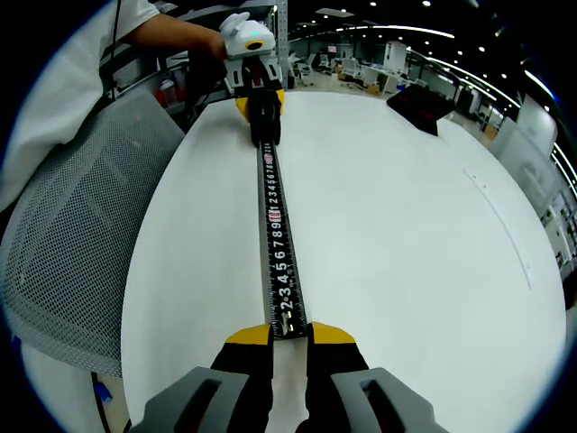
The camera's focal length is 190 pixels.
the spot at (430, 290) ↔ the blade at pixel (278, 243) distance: 150 millimetres
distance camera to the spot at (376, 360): 109 millimetres
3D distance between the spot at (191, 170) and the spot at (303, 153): 159 millimetres
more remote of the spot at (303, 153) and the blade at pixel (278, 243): the spot at (303, 153)
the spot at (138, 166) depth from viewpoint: 212 millimetres
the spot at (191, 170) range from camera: 231 millimetres
